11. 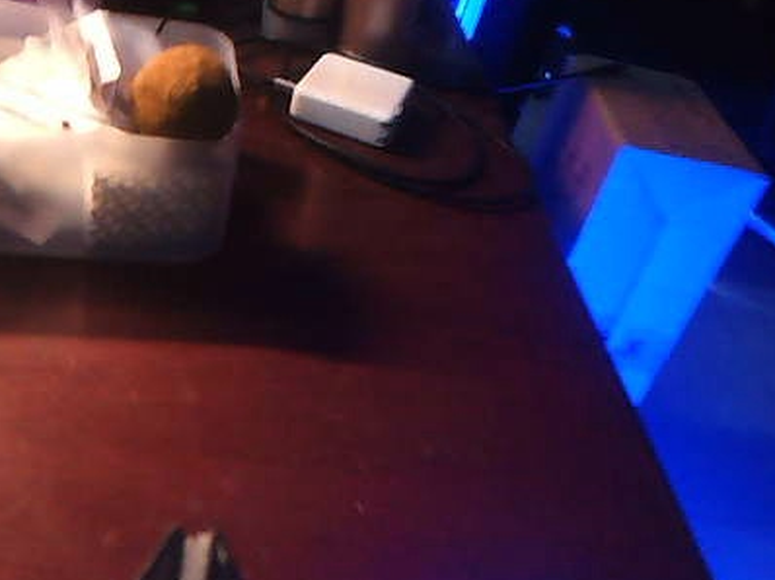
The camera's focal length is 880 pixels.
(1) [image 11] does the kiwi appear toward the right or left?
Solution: Left.
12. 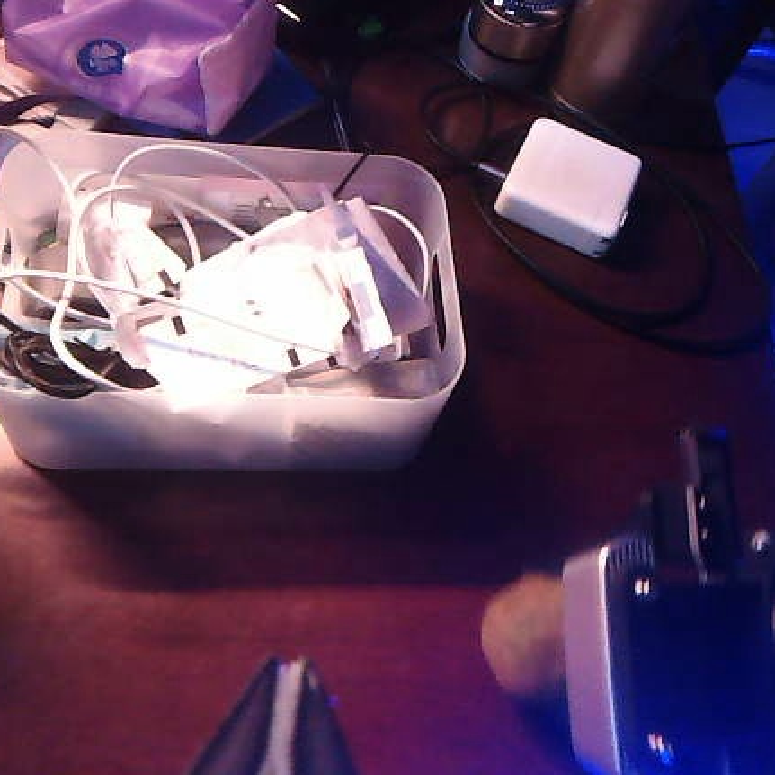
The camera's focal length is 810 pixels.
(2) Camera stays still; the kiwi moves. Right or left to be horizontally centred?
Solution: Left.
